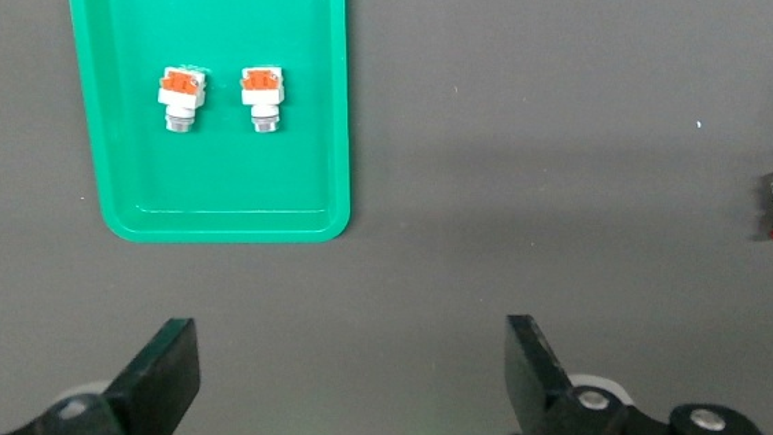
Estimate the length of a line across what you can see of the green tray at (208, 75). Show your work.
Real size ~ 26.4 cm
Endpoints: (81, 78), (346, 72)
Size in the image = sqrt((346 - 81)**2 + (78 - 72)**2) = 265 px
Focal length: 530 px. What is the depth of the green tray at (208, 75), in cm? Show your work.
Depth = focal length * real size / size in the image = 530 * 26.4 / 265 = 52.8 cm
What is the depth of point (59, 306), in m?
0.62
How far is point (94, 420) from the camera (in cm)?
10.2
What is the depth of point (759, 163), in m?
0.57
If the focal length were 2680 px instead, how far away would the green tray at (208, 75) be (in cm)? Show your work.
Depth = focal length * real size / size in the image = 2680 * 26.4 / 265 = 267.0 cm
